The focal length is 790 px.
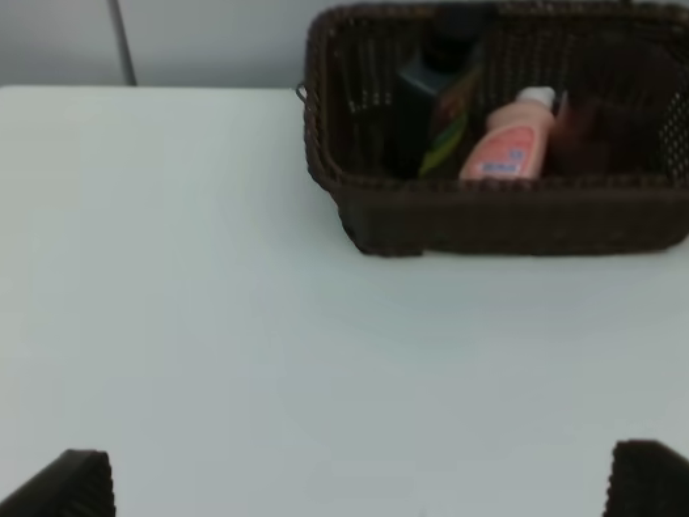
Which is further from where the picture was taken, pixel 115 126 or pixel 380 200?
pixel 115 126

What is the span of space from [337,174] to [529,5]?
0.692 feet

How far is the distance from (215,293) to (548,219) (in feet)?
0.739

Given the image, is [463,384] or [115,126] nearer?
[463,384]

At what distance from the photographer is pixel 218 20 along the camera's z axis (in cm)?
64.7

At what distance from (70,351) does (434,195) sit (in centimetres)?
25.1

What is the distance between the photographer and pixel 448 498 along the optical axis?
463 millimetres

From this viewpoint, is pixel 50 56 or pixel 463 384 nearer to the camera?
pixel 463 384

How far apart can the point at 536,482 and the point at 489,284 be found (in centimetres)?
14.2

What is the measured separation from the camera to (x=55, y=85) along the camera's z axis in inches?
27.08

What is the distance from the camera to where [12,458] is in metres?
0.465

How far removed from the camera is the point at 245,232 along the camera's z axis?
0.573 m

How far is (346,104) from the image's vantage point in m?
0.600

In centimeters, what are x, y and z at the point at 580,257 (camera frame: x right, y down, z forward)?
(16.8, -0.1, 57.0)

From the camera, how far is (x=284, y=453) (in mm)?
474

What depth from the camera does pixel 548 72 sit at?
609mm

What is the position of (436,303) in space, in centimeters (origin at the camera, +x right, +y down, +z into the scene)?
(6.3, 3.1, 54.3)
